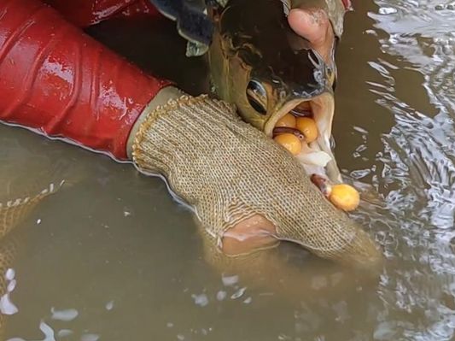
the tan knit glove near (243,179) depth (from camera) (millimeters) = 799
